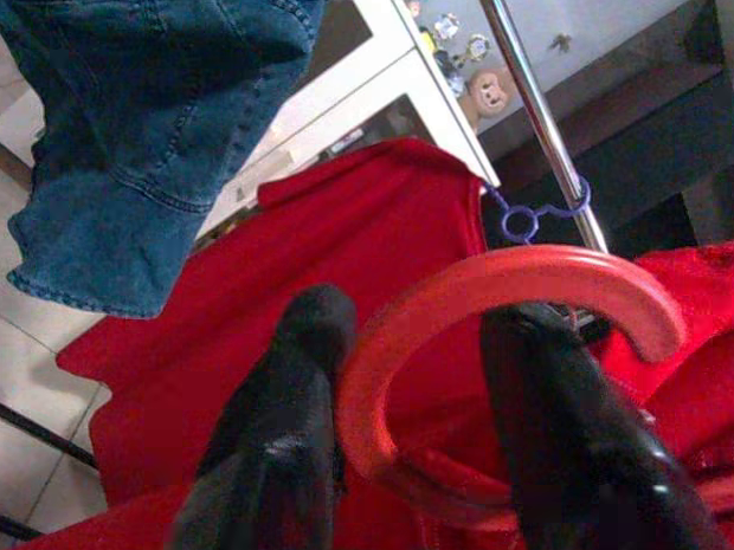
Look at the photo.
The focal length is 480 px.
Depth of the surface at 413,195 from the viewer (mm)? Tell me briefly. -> About 621 mm.
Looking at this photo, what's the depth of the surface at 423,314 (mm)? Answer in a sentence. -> Its depth is about 71 mm.
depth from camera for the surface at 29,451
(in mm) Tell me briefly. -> 774 mm, roughly.
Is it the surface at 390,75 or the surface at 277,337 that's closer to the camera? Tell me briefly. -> Going with the surface at 277,337.
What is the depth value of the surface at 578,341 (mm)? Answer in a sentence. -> It's about 70 mm away.
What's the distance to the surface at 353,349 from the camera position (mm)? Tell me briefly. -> Close to 76 mm.
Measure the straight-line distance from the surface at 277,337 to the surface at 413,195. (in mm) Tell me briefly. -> Close to 558 mm.
